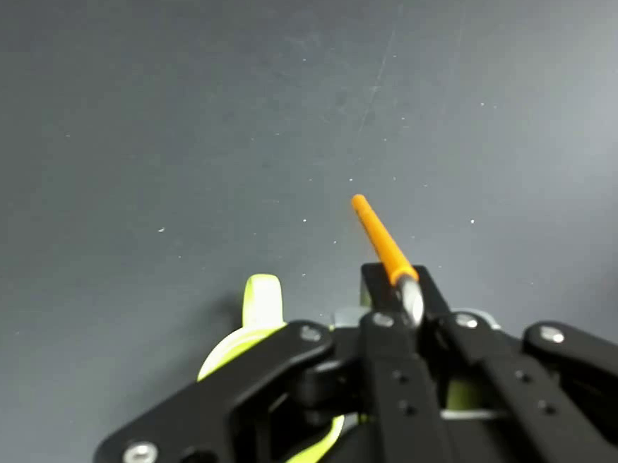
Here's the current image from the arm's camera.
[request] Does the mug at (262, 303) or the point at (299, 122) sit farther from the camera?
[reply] The point at (299, 122).
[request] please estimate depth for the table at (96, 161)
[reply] 407 millimeters.
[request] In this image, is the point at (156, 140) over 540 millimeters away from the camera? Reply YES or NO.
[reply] NO.
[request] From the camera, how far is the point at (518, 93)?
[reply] 509 millimeters.
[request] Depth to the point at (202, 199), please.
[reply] 416 millimeters.
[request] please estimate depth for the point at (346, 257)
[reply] 427 millimeters.
